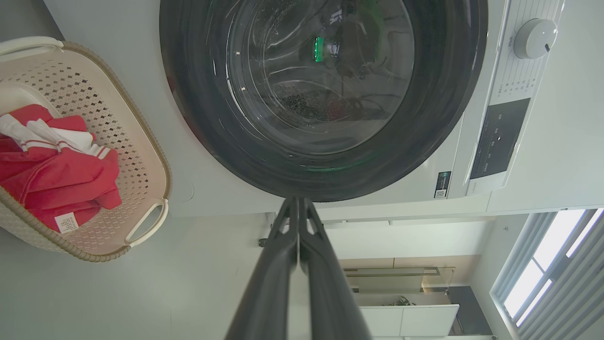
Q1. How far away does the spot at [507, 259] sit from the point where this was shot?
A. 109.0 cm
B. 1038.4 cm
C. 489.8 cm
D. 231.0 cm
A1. D.

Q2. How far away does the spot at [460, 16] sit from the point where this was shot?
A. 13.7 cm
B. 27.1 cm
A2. B.

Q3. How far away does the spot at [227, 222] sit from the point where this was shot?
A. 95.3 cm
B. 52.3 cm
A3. A.

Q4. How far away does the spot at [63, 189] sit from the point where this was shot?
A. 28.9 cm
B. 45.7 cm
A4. A.

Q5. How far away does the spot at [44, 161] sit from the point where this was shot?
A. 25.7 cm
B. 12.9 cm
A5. A.

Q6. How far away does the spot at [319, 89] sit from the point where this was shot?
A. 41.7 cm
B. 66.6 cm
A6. A.

